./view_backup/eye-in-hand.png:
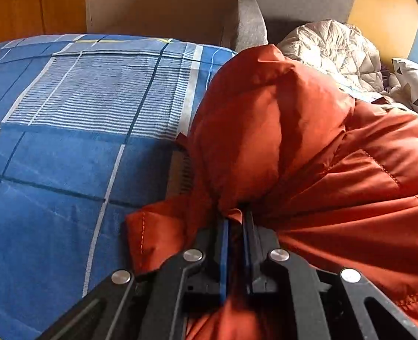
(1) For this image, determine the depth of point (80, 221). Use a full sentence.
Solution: From the viewpoint of this photo, point (80, 221) is 113 mm away.
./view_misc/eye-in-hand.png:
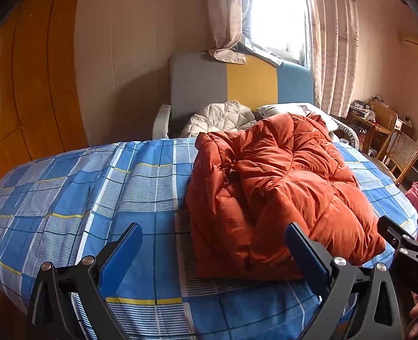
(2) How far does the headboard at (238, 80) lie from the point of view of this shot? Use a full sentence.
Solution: Along the camera's viewing axis, the headboard at (238, 80) is 1024 mm out.
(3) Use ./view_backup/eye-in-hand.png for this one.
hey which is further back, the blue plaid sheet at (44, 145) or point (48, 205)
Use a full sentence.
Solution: Between the blue plaid sheet at (44, 145) and point (48, 205), the object deeper in the scene is the blue plaid sheet at (44, 145).
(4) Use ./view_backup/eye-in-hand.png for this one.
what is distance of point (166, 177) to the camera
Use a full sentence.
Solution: In camera coordinates, point (166, 177) has a depth of 140 mm.
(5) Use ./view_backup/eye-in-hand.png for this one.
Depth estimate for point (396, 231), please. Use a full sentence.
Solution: The camera depth at point (396, 231) is 73 mm.
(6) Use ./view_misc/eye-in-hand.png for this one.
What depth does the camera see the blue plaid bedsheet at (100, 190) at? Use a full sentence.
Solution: From the lens, the blue plaid bedsheet at (100, 190) is about 303 mm away.
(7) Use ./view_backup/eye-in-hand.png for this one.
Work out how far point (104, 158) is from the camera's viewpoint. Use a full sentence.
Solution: The camera is separated from point (104, 158) by 138 mm.
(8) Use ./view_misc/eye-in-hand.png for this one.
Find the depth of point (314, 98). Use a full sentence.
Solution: By my estimate, point (314, 98) is 1176 mm from the camera.
